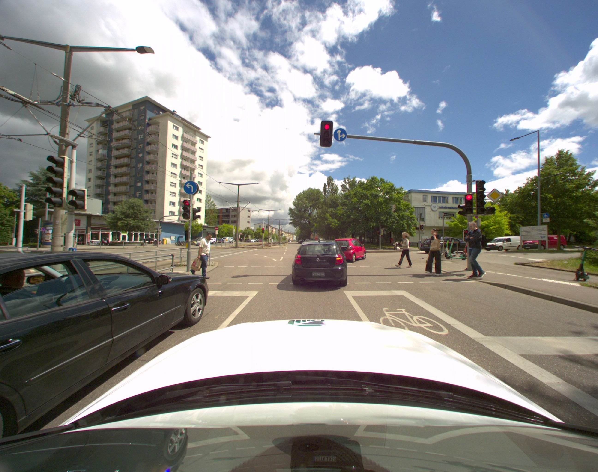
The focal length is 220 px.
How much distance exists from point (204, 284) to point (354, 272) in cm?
646

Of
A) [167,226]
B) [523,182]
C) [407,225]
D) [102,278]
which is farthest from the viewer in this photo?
[167,226]

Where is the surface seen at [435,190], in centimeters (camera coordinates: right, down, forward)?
(2496, -819, 4226)

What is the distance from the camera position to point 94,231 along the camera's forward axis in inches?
1784

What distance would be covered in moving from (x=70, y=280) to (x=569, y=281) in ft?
42.5

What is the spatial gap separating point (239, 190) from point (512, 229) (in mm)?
48453

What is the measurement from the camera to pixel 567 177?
1955 cm

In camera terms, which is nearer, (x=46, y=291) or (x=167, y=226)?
(x=46, y=291)

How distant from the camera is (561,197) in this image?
1987 centimetres

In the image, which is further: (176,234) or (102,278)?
(176,234)

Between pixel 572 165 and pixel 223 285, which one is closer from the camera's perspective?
pixel 223 285

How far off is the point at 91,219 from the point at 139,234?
9.46 metres

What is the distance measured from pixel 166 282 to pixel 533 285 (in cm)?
870

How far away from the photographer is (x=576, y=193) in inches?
706

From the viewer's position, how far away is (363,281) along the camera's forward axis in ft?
24.9

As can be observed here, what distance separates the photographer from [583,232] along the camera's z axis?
4438cm

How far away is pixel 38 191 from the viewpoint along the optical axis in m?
52.9

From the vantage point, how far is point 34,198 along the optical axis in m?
54.4

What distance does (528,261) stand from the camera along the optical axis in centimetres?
1294

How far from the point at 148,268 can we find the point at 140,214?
170 feet

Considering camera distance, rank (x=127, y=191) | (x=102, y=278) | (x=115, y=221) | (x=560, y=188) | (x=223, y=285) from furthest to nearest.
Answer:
(x=127, y=191)
(x=115, y=221)
(x=560, y=188)
(x=223, y=285)
(x=102, y=278)

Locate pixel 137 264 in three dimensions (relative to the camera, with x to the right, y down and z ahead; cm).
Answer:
(-211, 38, 285)

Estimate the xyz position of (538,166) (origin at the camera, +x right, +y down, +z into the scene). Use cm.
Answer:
(1966, -562, 1872)
